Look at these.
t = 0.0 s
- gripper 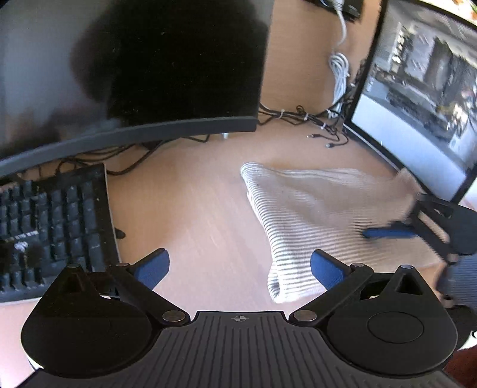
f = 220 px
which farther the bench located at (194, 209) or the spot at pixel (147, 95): The bench located at (194, 209).
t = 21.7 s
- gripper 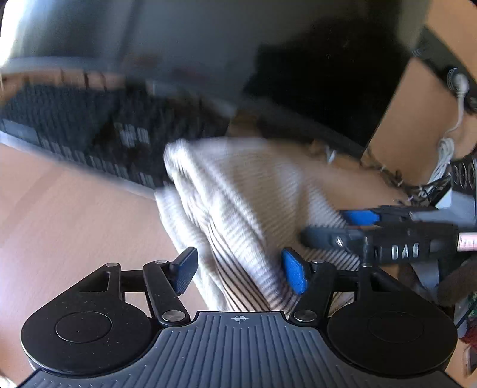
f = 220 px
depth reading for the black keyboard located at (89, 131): 23 cm.
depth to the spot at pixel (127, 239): 20 cm.
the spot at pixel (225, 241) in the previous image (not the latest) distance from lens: 23 cm.
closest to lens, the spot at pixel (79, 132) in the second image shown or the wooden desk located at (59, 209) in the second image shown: The wooden desk located at (59, 209) in the second image shown.
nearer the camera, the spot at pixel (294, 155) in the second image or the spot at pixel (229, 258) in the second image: The spot at pixel (229, 258) in the second image.
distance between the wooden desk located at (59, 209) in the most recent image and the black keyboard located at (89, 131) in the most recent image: 11 cm.
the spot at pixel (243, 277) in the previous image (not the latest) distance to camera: 20 cm.
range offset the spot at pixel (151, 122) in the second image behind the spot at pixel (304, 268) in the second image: 16 cm.
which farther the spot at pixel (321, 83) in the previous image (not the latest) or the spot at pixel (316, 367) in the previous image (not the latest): The spot at pixel (321, 83) in the previous image (not the latest).
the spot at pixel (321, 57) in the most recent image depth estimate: 19 cm.
